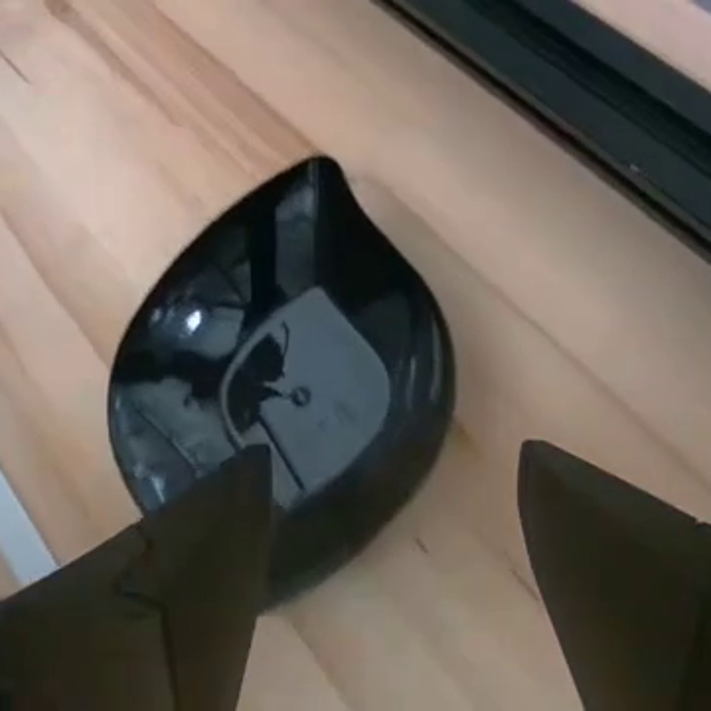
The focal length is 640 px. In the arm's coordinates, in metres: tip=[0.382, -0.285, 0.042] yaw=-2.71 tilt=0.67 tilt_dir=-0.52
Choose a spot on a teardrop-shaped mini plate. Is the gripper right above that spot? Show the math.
Teardrop-shaped mini plate: at (283, 376)
Where the gripper would land: (464, 467)
Gap right in the picture: about -0.036 m
Gap up in the picture: about 0.021 m
Picture right, in the arm's axes = (cos(yaw), sin(yaw)) = (cos(-2.71), sin(-2.71)) = (-0.908, -0.418)
Picture up, in the arm's axes = (-sin(yaw), cos(yaw)) = (0.418, -0.908)
Move = gap right * picture right + gap up * picture up = -0.036 * (-0.908, -0.418) + 0.021 * (0.418, -0.908) = (0.041, -0.004) m
New position = tip + move = (0.382, -0.285) + (0.041, -0.004) = (0.423, -0.289) m
Length of the move = sqrt(0.041^2 + (-0.004)^2) = 0.041 m
Lined up (within 0.02 m)? 0.041 >= 0.02, so no
